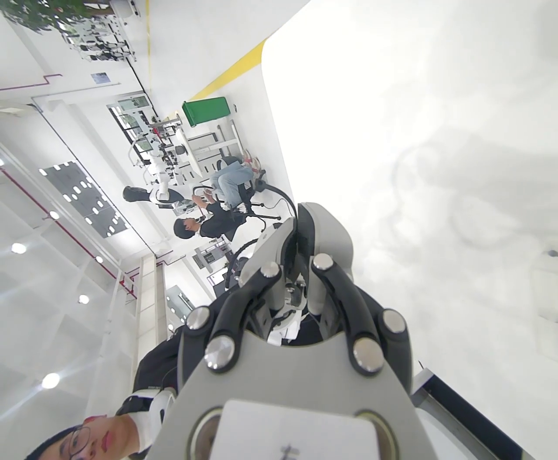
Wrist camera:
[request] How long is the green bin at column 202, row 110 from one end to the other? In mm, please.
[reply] 462 millimetres
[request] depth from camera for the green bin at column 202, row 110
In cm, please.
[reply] 214.9 centimetres
